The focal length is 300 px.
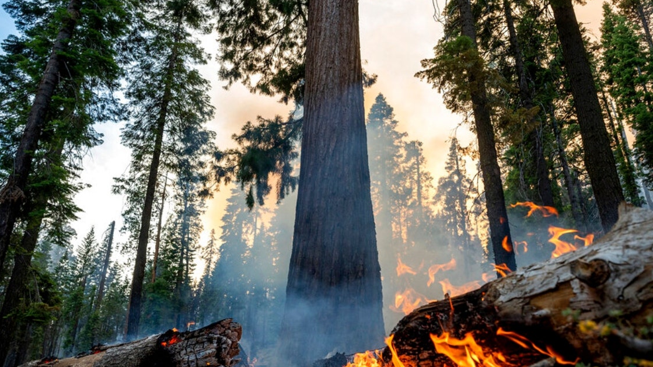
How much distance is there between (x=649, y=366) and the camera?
124 centimetres

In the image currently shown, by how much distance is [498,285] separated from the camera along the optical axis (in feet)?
7.68

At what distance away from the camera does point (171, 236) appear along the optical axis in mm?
30144

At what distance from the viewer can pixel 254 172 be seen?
9.90 meters

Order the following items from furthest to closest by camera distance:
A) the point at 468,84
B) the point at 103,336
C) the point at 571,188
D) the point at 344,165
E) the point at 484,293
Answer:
the point at 103,336 > the point at 571,188 > the point at 468,84 > the point at 344,165 > the point at 484,293

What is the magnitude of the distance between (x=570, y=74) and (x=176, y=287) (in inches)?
1273

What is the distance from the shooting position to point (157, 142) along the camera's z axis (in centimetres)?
1446

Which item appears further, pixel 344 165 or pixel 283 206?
pixel 283 206

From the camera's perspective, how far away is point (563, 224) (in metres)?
20.2

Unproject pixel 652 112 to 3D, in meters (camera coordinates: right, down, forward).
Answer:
(23.53, -5.10, 21.94)

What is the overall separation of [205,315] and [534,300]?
3884 cm

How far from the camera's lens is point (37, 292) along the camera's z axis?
32.2 ft

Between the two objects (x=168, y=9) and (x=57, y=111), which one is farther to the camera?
(x=57, y=111)

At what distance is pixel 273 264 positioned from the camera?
4496cm

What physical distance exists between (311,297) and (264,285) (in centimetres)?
4175

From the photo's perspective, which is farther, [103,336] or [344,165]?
[103,336]

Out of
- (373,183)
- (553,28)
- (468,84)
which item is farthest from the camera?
(373,183)

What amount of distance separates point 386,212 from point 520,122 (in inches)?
1541

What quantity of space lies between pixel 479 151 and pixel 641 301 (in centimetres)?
731

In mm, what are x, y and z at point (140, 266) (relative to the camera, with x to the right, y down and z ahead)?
(-7802, 3514, 12784)

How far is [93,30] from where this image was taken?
8.93 meters

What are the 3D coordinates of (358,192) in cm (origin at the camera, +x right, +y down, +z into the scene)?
(52, 15, 486)

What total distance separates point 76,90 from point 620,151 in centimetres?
3585
